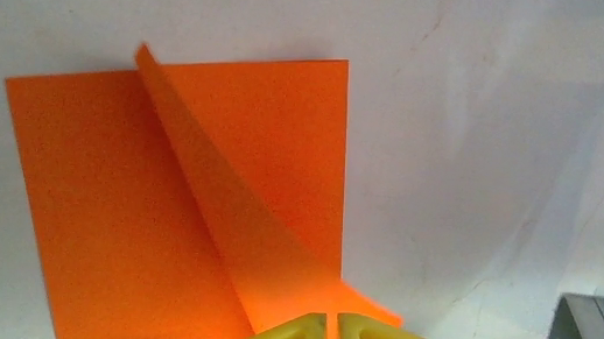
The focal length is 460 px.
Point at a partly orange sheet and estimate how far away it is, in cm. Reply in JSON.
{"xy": [185, 184], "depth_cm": 13.0}
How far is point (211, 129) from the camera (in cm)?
13.2
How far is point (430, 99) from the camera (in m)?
0.203
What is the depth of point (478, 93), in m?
0.229
